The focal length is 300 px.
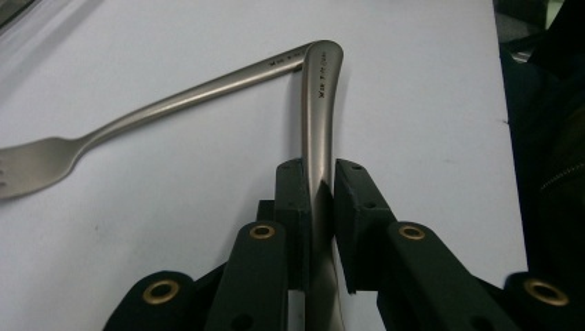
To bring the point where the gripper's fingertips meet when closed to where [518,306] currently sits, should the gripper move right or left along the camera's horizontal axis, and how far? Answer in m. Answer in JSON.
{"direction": "right", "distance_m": 0.031}

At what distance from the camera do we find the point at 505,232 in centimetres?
12.4

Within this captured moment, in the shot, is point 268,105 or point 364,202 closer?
point 364,202

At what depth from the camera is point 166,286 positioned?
59 mm

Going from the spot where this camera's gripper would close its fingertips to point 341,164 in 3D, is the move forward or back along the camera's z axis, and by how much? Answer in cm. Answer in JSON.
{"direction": "back", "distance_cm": 1.7}

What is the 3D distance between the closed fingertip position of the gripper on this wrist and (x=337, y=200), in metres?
0.021

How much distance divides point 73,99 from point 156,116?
42 mm

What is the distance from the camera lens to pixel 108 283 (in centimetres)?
10.3

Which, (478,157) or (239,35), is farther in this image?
(239,35)

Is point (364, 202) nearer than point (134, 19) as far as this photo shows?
Yes

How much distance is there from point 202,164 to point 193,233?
30 millimetres

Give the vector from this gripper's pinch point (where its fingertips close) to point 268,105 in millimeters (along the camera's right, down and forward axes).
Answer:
(-21, -37, 32)

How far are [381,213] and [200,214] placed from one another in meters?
0.073

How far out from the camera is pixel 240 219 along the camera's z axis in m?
0.118

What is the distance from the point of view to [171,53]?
157 millimetres

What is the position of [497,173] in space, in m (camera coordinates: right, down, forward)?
(0.095, 0.004, 0.138)

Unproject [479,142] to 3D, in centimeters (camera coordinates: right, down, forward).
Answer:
(9.1, -1.1, 14.5)

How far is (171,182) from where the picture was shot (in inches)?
4.83

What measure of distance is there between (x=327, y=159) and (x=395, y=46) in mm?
107

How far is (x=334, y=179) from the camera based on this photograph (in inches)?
3.98

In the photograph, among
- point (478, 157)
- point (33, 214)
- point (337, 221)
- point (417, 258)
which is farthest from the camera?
point (478, 157)

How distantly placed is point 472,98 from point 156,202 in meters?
0.164

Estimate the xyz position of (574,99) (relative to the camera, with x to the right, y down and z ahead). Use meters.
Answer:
(0.232, -0.054, 0.244)

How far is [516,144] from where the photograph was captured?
241mm

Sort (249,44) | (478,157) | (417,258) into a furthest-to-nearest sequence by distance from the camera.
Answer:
(249,44) → (478,157) → (417,258)

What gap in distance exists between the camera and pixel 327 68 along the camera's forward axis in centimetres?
13.0

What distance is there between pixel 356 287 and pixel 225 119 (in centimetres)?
9.5
